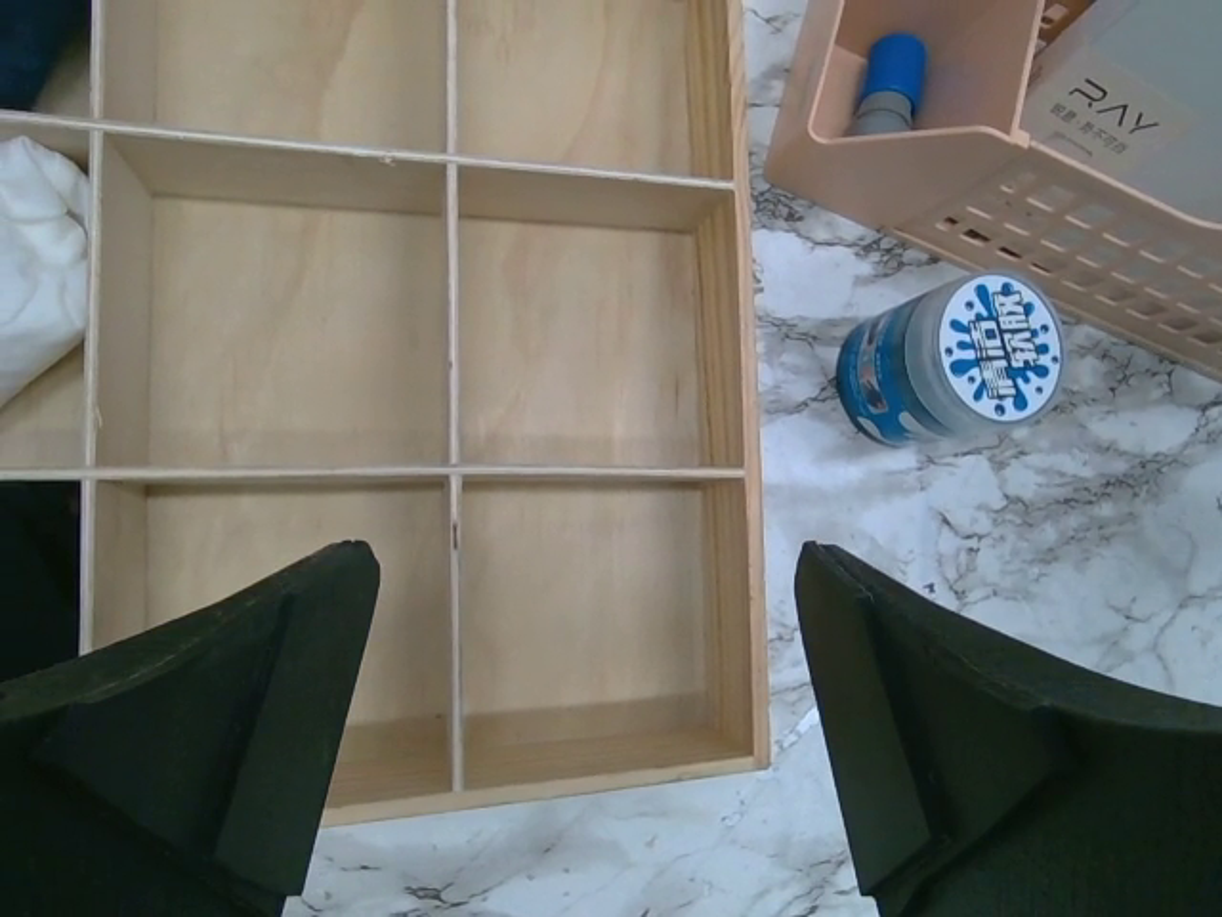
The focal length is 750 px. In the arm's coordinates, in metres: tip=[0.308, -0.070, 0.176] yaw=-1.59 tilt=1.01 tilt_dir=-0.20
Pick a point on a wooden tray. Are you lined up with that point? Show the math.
Wooden tray: at (422, 295)
Where the gripper would land if lowered straight down: (493, 559)
Gap right in the picture ≈ -0.031 m
Gap up in the picture ≈ 0.104 m
Picture right, in the arm's axes = (cos(yaw), sin(yaw)) = (cos(-1.59), sin(-1.59)) = (-0.019, -1.000)
Picture up, in the arm's axes = (-sin(yaw), cos(yaw)) = (1.000, -0.019)
Move = gap right × picture right + gap up × picture up = -0.031 × (-0.019, -1.000) + 0.104 × (1.000, -0.019) = (0.105, 0.029) m
Target = tip + move = (0.308, -0.070) + (0.105, 0.029) = (0.413, -0.041) m
Length of the move = √(0.105² + 0.029²) = 0.109 m
Lined up (within 0.02 m)? 0.109 ≥ 0.02, so no
